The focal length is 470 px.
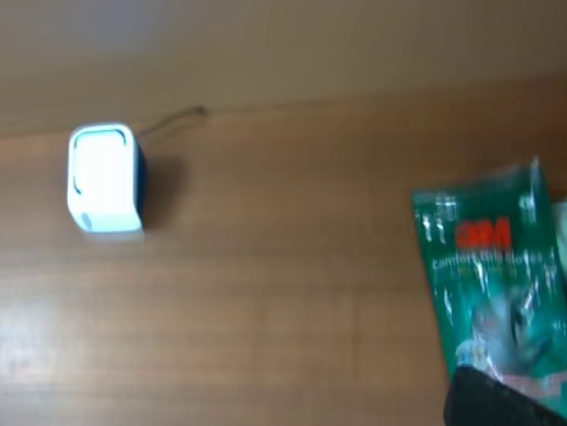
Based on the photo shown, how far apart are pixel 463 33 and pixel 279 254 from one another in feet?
1.156

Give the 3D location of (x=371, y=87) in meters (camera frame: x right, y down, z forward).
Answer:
(0.120, -0.175, 0.673)

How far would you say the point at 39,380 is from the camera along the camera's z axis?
1.720 feet

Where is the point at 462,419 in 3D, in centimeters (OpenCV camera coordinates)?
(3.4, 4.0, 9.4)

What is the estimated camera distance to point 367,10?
56.2 cm

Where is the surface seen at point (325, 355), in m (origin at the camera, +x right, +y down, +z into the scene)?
(0.044, 0.156, 0.520)

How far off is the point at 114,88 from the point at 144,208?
0.583 feet

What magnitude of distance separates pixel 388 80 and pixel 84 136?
0.418m

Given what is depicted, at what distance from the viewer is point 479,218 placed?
562mm

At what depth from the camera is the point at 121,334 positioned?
0.546 m

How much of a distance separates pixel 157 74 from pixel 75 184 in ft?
0.613

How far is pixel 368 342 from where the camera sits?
52.4 cm

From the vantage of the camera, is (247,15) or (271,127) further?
(271,127)

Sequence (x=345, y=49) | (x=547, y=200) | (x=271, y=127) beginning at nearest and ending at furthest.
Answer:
(x=547, y=200) < (x=345, y=49) < (x=271, y=127)

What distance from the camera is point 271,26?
0.571 meters

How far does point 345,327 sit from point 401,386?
81 millimetres

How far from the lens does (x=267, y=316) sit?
546 millimetres

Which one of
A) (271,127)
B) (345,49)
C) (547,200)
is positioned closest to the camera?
(547,200)

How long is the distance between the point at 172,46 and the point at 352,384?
0.454m

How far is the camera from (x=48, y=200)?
0.650m

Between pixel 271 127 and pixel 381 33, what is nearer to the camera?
pixel 381 33

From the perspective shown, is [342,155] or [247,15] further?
[342,155]

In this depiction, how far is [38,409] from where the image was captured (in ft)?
1.668
